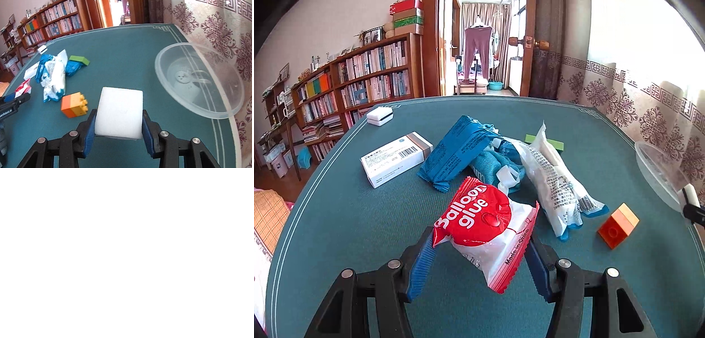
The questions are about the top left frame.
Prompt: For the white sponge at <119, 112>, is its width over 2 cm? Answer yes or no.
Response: yes

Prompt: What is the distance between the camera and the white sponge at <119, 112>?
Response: 10.3 cm

